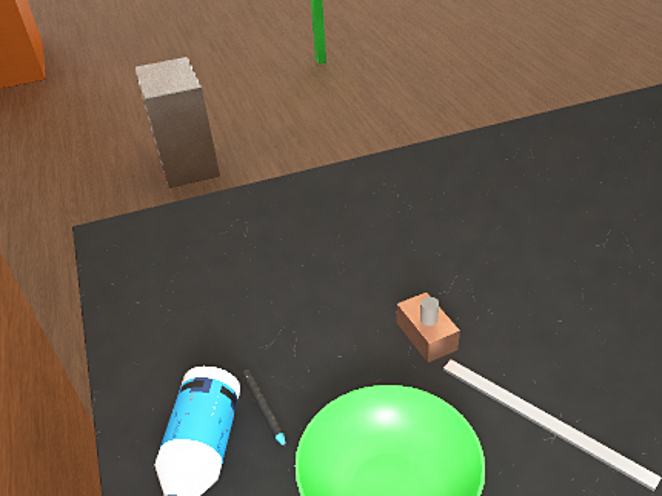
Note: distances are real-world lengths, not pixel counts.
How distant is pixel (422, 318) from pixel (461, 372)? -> approx. 7.6 centimetres
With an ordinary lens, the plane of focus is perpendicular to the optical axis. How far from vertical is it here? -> approx. 39°
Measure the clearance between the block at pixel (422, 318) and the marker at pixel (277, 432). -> approx. 18.9 centimetres
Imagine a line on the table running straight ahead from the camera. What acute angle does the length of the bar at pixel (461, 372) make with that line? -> approx. 46°
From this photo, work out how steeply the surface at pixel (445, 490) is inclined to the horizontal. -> approx. 31°
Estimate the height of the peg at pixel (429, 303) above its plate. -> approx. 2.7 centimetres
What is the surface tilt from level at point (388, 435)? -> approx. 30°
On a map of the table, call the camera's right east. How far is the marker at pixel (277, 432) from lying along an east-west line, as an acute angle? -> approx. 63°
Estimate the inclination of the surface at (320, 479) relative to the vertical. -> approx. 48°
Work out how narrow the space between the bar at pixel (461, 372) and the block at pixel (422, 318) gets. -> approx. 1.2 centimetres
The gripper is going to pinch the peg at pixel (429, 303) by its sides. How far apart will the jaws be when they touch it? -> approx. 2.1 centimetres
